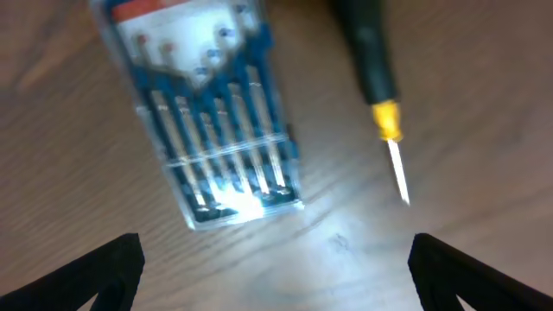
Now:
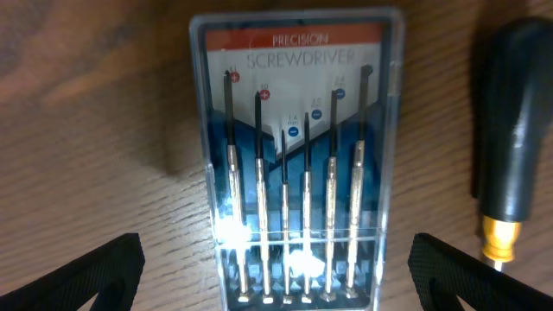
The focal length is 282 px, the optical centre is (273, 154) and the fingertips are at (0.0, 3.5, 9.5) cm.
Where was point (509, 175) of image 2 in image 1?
[369, 65]
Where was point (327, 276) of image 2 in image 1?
[261, 179]
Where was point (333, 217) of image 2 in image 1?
[250, 129]
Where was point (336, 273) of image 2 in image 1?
[267, 177]
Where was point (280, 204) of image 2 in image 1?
[205, 129]
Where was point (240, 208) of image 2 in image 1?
[178, 138]
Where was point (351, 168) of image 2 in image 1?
[249, 89]
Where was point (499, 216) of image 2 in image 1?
[375, 100]
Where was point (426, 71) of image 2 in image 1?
out of view
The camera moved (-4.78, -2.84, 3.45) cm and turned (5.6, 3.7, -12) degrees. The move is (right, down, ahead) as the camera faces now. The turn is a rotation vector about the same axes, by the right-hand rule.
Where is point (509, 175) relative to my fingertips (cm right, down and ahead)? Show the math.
Same point in image 1: (369, 65)
Lens distortion: small
Without the rotation = (369, 65) rotated by (-5.6, -3.7, 12) degrees = (360, 115)
Shift in x = 360 - 509 = -149 px
Pixels from centre = 360 - 273 = 87 px
Depth = (focal length * move right - pixels from centre * move ahead) / shift = (282 * (-4.78) - 87 * 3.45) / (-149) = (-1347.96 - 300.15) / (-149) = -1648.11 / (-149) = 11.1 cm
Right of the camera = (x - centre x) * depth / focal length = (509 - 273) * 11.1 / 282 = 9.3 cm
Down from the camera = (y - centre y) * depth / focal length = (175 - 154) * 11.1 / 282 = 0.8 cm
From the fingertips = (right, down, depth) - fingertips = (9.3, 0.8, 11.1) - (0.0, 3.5, 9.5) = (9.3, -2.7, 1.6) cm
Would the fingertips close on that exact spot? no
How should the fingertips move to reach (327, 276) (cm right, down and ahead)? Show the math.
Same point in image 1: (261, 179)
Lens distortion: small
Without the rotation = (261, 179) rotated by (-5.6, -3.7, 12) degrees = (235, 202)
Shift in x = 235 - 327 = -92 px
Pixels from centre = 235 - 273 = -38 px
Depth = (focal length * move right - pixels from centre * move ahead) / shift = (282 * (-4.78) - (-38) * 3.45) / (-92) = (-1347.96 - (-131.1)) / (-92) = -1216.86 / (-92) = 13.2 cm
Right of the camera = (x - centre x) * depth / focal length = (327 - 273) * 13.2 / 282 = 2.5 cm
Down from the camera = (y - centre y) * depth / focal length = (276 - 154) * 13.2 / 282 = 5.7 cm
From the fingertips = (right, down, depth) - fingertips = (2.5, 5.7, 13.2) - (0.0, 3.5, 9.5) = (2.5, 2.2, 3.7) cm
Would the fingertips close on that exact spot? no
